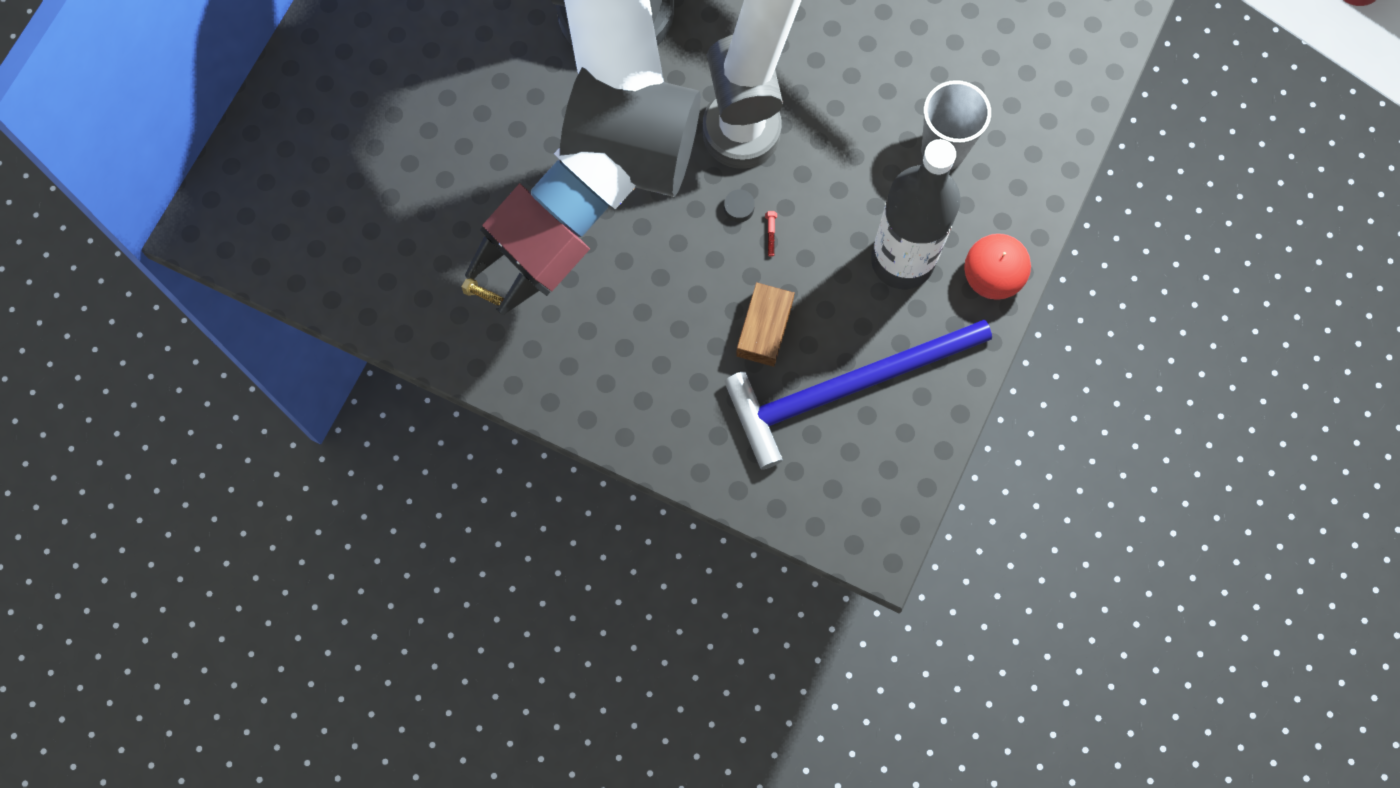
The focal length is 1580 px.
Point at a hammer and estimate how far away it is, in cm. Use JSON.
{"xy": [838, 387], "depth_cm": 179.6}
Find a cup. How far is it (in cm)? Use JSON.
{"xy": [955, 117], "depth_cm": 186.9}
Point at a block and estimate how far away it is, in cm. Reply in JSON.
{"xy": [765, 324], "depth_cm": 180.7}
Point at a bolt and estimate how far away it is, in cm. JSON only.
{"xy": [771, 233], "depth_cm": 186.2}
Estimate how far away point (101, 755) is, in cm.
263.0
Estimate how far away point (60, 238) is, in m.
2.873
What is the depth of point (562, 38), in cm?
194.0
